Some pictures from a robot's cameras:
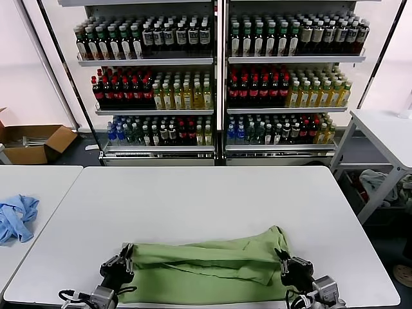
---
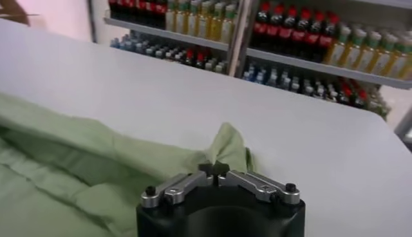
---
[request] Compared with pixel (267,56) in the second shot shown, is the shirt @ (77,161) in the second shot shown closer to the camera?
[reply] Yes.
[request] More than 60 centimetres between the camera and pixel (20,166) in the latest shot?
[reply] No.
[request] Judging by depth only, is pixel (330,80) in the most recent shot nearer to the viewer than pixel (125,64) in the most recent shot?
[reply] No.
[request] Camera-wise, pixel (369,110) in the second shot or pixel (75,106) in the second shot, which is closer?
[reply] Pixel (75,106) in the second shot.
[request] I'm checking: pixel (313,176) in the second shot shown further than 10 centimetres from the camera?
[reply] Yes.
